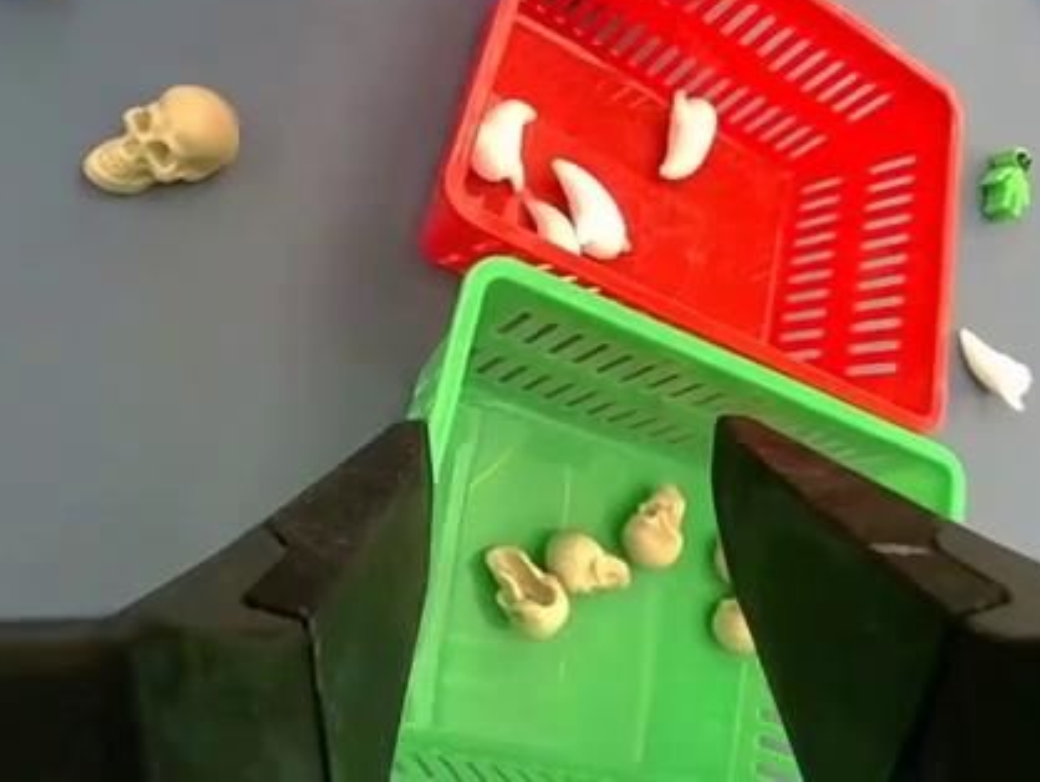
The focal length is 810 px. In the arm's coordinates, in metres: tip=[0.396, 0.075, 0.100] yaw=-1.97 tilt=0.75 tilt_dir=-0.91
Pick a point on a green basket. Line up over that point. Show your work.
Green basket: at (573, 397)
Where the gripper would land: (368, 514)
Gap right in the picture ≈ 0.048 m
Gap up in the picture ≈ 0.031 m
Picture right, in the arm's axes = (cos(yaw), sin(yaw)) = (cos(-1.97), sin(-1.97)) = (-0.389, -0.921)
Picture up, in the arm's axes = (-sin(yaw), cos(yaw)) = (0.921, -0.389)
Move = gap right × picture right + gap up × picture up = 0.048 × (-0.389, -0.921) + 0.031 × (0.921, -0.389) = (0.010, -0.056) m
Goal = tip + move = (0.396, 0.075) + (0.010, -0.056) = (0.406, 0.019) m
Distance to move = √(0.010² + (-0.056)²) = 0.057 m
Lined up before moving (within 0.02 m)? 0.057 ≥ 0.02, so no
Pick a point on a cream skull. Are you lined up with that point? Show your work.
Cream skull: at (175, 145)
Where the gripper would land: (368, 514)
Gap right in the picture ≈ -0.055 m
Gap up in the picture ≈ 0.078 m
Picture right, in the arm's axes = (cos(yaw), sin(yaw)) = (cos(-1.97), sin(-1.97)) = (-0.389, -0.921)
Picture up, in the arm's axes = (-sin(yaw), cos(yaw)) = (0.921, -0.389)
Move = gap right × picture right + gap up × picture up = -0.055 × (-0.389, -0.921) + 0.078 × (0.921, -0.389) = (0.093, 0.020) m
Goal = tip + move = (0.396, 0.075) + (0.093, 0.020) = (0.489, 0.095) m
Distance to move = √(0.093² + 0.020²) = 0.095 m
Lined up (within 0.02 m)? 0.095 ≥ 0.02, so no
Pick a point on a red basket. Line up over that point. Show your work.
Red basket: at (787, 260)
Where the gripper would land: (368, 514)
Gap right in the picture ≈ 0.140 m
Gap up in the picture ≈ 0.088 m
Picture right, in the arm's axes = (cos(yaw), sin(yaw)) = (cos(-1.97), sin(-1.97)) = (-0.389, -0.921)
Picture up, in the arm's axes = (-sin(yaw), cos(yaw)) = (0.921, -0.389)
Move = gap right × picture right + gap up × picture up = 0.140 × (-0.389, -0.921) + 0.088 × (0.921, -0.389) = (0.027, -0.163) m
Goal = tip + move = (0.396, 0.075) + (0.027, -0.163) = (0.423, -0.088) m
Distance to move = √(0.027² + (-0.163)²) = 0.165 m
Lined up before moving (within 0.02 m)? 0.165 ≥ 0.02, so no
